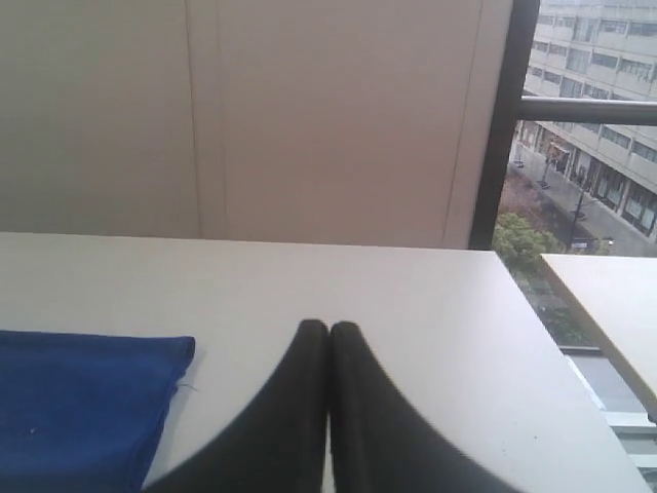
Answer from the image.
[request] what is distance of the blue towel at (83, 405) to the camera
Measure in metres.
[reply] The camera is 0.451 metres from the blue towel at (83, 405).
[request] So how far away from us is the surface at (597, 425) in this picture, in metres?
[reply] 0.461 metres, roughly.
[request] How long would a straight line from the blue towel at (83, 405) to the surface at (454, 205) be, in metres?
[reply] Looks like 0.700 metres.
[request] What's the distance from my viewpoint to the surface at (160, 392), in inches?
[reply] It's about 18.2 inches away.
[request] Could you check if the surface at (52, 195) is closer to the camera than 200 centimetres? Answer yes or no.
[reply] yes
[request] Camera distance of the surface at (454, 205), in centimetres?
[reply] I'd estimate 94.8 centimetres.
